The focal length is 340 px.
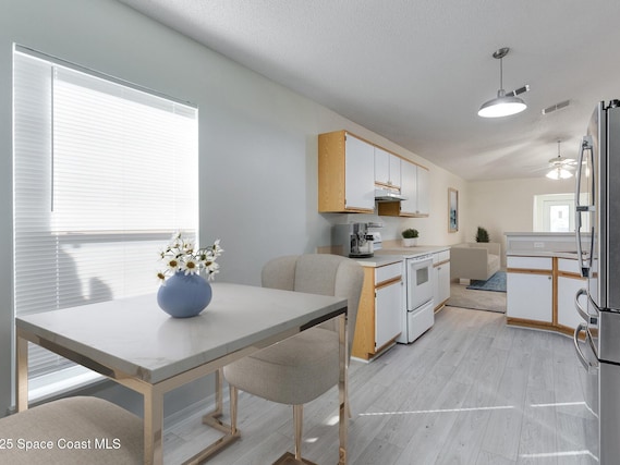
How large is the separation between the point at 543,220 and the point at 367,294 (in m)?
7.70

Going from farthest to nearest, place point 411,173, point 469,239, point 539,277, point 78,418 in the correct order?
point 469,239, point 411,173, point 539,277, point 78,418

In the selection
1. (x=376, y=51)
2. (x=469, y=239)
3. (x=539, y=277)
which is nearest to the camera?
(x=376, y=51)

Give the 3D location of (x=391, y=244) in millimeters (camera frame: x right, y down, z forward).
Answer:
(1129, 165, 4584)

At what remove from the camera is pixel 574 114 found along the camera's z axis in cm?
393

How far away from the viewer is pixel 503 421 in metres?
1.98

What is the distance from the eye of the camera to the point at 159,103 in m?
2.03

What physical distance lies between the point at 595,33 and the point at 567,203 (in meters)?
7.29

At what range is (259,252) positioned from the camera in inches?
103

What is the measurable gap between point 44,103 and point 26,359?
3.68 feet

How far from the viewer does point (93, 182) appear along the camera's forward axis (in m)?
1.75

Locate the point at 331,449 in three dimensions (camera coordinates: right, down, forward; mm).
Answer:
(118, 1149, 1778)

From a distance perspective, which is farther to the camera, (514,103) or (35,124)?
(514,103)

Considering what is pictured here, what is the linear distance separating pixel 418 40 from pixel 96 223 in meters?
2.22

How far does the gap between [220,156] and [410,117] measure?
2314mm

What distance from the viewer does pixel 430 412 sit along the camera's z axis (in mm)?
2105

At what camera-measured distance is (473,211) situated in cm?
899

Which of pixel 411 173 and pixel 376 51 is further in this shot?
pixel 411 173

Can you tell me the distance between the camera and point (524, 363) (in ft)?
9.22

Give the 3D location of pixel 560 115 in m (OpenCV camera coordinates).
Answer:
(3.02, -1.40, 3.94)

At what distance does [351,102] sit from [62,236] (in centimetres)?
257

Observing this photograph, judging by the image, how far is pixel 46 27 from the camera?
5.14 ft

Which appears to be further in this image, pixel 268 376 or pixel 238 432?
pixel 238 432
